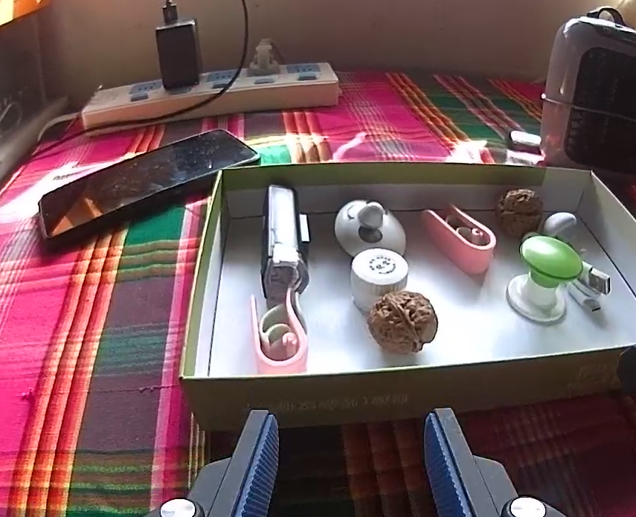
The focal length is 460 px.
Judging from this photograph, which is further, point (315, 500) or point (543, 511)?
point (315, 500)

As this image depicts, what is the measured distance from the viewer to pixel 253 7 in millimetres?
502

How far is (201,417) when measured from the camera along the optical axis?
0.158m

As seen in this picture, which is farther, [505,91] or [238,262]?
[505,91]

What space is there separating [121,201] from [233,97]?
178 millimetres

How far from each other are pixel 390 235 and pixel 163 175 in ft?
0.549

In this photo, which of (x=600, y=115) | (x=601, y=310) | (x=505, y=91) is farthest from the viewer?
(x=505, y=91)

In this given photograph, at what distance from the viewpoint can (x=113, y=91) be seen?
43.6 centimetres

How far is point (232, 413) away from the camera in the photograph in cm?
15.7

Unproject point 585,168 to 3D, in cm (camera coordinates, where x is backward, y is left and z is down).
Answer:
(-31.8, -21.1, -7.7)

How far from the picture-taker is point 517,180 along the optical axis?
0.873 feet

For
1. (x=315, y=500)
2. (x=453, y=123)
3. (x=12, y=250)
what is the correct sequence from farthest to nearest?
(x=453, y=123) > (x=12, y=250) > (x=315, y=500)

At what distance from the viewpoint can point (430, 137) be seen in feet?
1.229

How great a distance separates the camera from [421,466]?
0.510ft

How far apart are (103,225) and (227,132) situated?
13.2 cm

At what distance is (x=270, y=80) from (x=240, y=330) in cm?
29.6

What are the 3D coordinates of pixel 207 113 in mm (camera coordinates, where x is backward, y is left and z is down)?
(-414, 105, -139)

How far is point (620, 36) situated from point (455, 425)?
321 millimetres

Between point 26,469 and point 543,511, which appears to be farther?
point 26,469

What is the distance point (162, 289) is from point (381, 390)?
0.134 meters

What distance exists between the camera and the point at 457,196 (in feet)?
0.894

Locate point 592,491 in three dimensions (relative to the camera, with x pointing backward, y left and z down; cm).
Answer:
(-14.0, -10.8, 9.0)

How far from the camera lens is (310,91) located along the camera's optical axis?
417 millimetres
